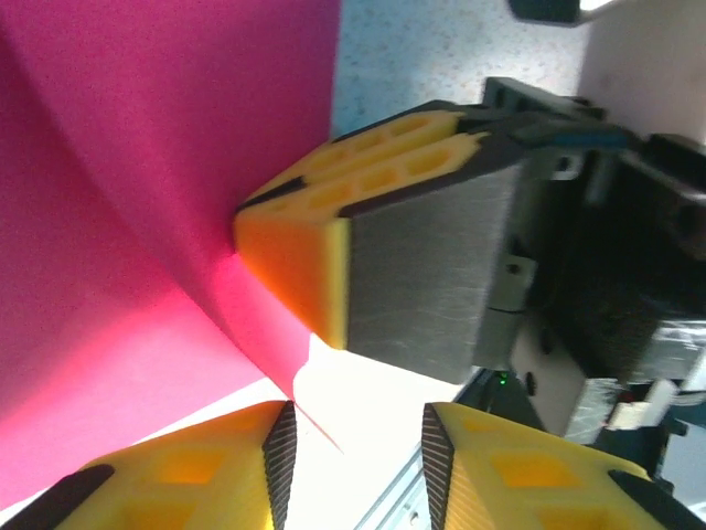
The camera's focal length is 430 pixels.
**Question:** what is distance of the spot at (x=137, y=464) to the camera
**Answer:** around 65 millimeters

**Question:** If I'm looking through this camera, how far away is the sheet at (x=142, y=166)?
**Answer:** around 95 millimeters

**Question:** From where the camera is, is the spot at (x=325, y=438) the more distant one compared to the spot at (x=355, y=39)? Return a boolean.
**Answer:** true

